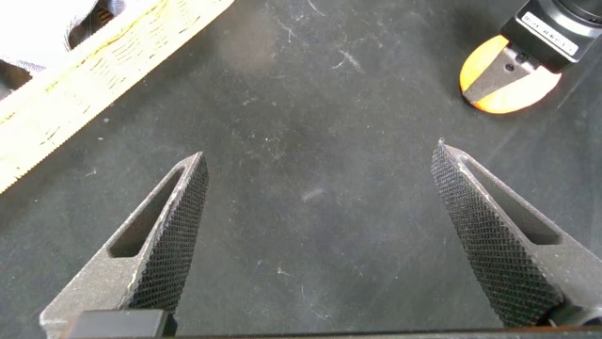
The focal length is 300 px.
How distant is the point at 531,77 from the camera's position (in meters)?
0.258

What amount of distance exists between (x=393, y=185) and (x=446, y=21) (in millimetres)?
199

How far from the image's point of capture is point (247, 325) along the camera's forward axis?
0.791 feet

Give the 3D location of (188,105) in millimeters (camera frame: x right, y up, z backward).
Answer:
(-98, 58, -281)

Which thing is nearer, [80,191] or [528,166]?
[80,191]

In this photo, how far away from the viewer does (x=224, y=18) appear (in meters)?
0.303

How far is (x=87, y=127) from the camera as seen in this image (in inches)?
10.59

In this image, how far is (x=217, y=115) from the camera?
0.280 meters

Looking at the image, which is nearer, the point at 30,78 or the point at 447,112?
the point at 30,78

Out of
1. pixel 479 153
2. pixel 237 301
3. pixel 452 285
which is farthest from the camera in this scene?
pixel 479 153

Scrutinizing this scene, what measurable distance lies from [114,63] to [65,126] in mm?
68

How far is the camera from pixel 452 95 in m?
0.308

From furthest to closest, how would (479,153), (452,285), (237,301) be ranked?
(479,153)
(452,285)
(237,301)

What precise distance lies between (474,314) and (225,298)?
214 millimetres

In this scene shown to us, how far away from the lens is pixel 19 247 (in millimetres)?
239

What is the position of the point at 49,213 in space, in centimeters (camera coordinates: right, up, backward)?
(-20.3, -3.7, -24.9)

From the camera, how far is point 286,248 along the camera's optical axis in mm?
259

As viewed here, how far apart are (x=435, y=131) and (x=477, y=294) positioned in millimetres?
152

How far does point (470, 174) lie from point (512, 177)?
0.252 metres

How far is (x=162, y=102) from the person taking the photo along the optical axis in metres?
0.280

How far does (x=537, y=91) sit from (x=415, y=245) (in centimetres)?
17.4

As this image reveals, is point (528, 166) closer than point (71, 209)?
No

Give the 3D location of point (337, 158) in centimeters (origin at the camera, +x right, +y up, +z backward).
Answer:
(3.9, 0.9, -28.0)
